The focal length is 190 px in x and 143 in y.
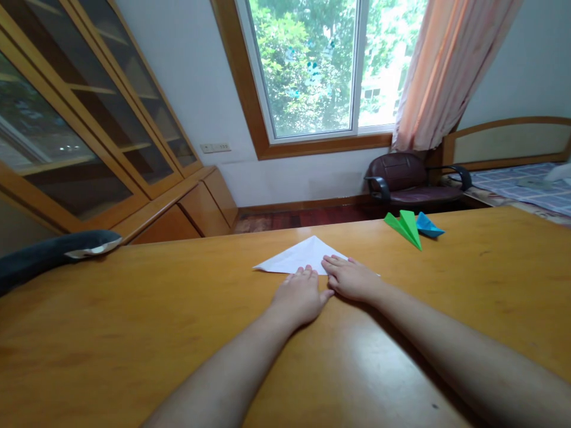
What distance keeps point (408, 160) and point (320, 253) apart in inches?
64.34

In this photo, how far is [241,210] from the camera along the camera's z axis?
2060mm

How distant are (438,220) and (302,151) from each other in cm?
130.1

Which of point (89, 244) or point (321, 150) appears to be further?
point (321, 150)

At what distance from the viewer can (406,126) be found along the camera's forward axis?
1405 mm

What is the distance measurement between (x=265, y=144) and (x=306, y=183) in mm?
594

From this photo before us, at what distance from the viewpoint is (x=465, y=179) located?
4.018 ft

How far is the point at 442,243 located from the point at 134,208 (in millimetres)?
1229

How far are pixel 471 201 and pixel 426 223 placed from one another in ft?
3.870

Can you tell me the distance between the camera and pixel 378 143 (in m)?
1.577

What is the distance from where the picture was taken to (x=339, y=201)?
2.014 meters

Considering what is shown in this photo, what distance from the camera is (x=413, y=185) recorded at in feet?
5.291

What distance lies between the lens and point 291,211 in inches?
79.04

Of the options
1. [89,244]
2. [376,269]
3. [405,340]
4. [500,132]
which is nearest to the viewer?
[405,340]

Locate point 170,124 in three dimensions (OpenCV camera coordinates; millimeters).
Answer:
(-841, -871, 1407)

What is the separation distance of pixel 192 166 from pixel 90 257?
3.642 ft

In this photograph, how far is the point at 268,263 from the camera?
461 millimetres

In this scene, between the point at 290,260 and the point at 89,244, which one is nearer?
the point at 290,260

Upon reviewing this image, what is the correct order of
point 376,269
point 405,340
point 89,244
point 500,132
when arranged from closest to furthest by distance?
1. point 405,340
2. point 376,269
3. point 89,244
4. point 500,132

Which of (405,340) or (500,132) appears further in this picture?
(500,132)

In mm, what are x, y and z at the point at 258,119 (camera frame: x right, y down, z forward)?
(-201, -950, 1415)

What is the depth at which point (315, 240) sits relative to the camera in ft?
1.707

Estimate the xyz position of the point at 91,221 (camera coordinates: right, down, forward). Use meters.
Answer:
(-0.725, 0.037, 0.730)
